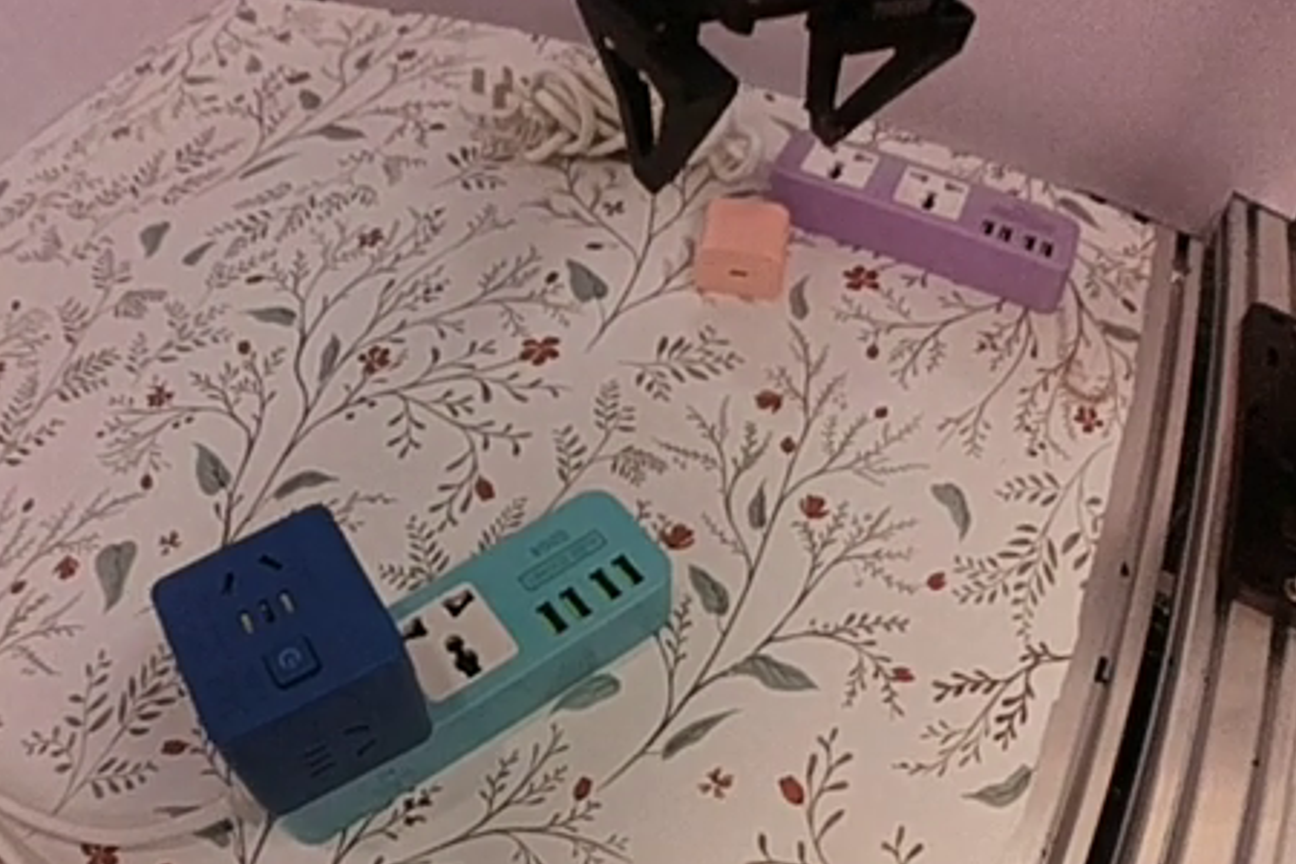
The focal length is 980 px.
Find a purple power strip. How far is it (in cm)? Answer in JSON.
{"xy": [1000, 243], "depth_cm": 42.8}
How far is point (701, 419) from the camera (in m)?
0.410
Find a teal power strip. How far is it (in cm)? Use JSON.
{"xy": [565, 594], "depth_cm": 33.2}
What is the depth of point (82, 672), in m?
0.352
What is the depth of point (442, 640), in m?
0.322
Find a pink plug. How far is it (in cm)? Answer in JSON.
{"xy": [744, 243], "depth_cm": 43.5}
